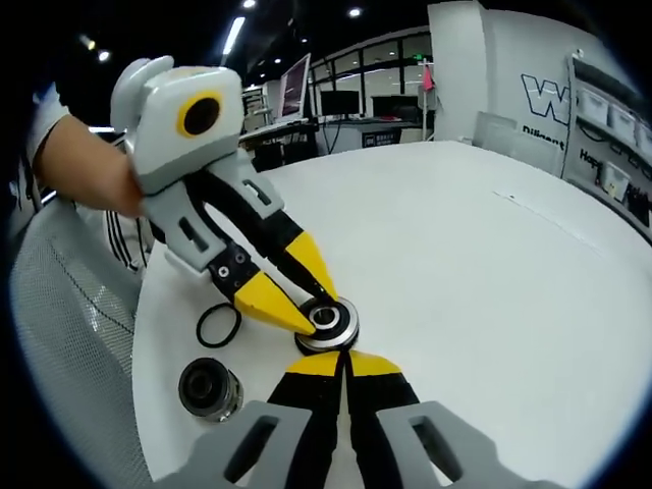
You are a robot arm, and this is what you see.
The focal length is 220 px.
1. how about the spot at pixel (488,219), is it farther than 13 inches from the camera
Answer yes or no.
No
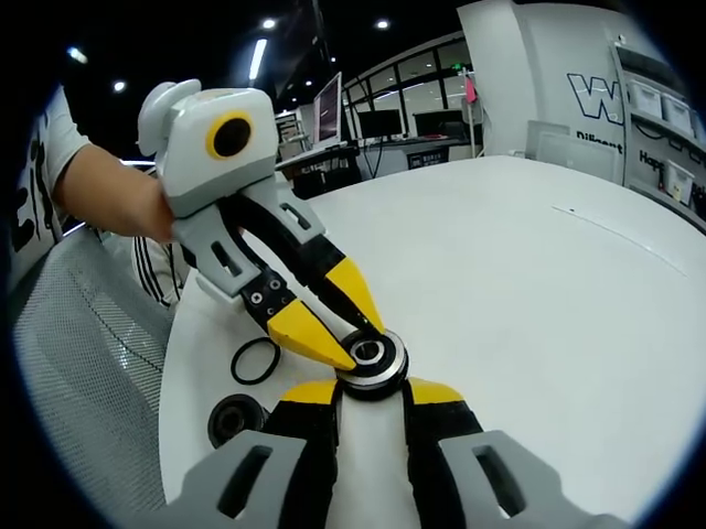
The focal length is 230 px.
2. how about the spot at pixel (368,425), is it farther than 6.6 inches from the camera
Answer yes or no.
No
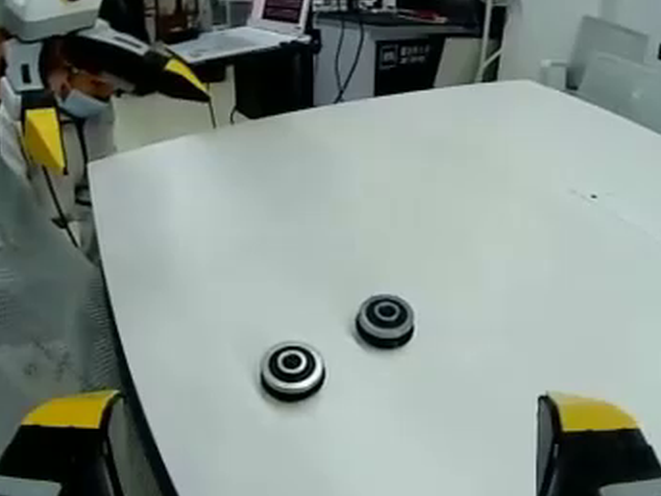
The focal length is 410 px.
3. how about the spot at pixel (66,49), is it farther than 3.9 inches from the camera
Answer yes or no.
Yes
